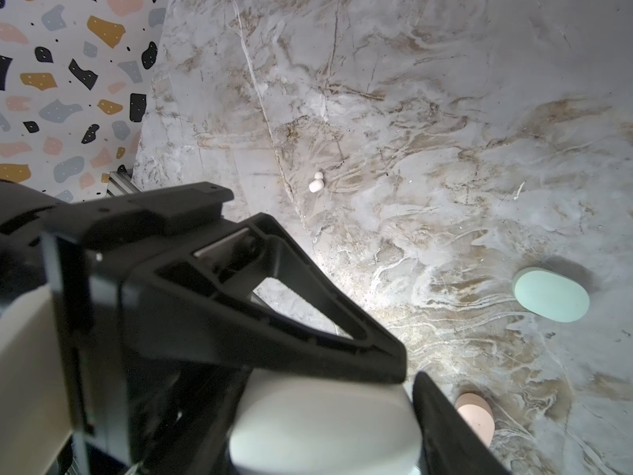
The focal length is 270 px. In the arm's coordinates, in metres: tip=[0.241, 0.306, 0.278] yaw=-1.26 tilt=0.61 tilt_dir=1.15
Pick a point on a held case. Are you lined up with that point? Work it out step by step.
Held case: pixel (326, 424)
Where the gripper would land if lowered vertically: (327, 387)
Gap right in the image: about 0.011 m
Gap up in the image: about 0.004 m
Image right, in the arm's axes = (cos(yaw), sin(yaw)) = (cos(-1.26), sin(-1.26)) = (0.306, -0.952)
Image up, in the arm's axes = (-sin(yaw), cos(yaw)) = (0.952, 0.306)
Move = gap right * image right + gap up * image up = 0.011 * (0.306, -0.952) + 0.004 * (0.952, 0.306) = (0.007, -0.009) m
Goal = tip + move = (0.241, 0.306) + (0.007, -0.009) = (0.248, 0.297) m
Length of the move = sqrt(0.007^2 + (-0.009)^2) = 0.011 m
Lined up (within 0.02 m)? 0.011 < 0.02, so yes
